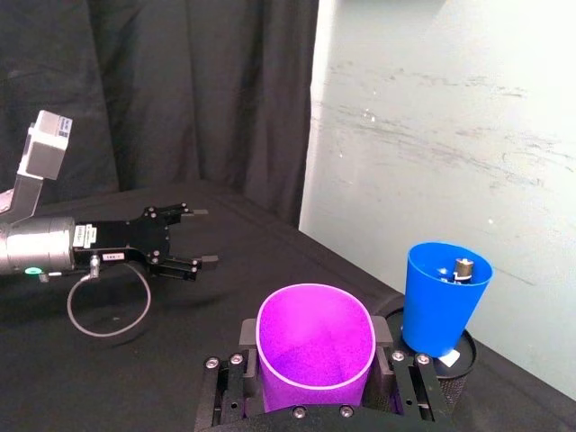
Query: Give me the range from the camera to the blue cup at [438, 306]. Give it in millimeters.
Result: 265 mm.
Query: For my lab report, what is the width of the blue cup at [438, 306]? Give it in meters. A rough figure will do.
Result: 0.05 m.
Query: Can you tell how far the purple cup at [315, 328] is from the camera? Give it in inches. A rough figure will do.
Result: 7 in.
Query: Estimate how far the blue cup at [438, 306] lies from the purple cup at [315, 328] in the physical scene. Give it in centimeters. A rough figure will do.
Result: 14 cm.
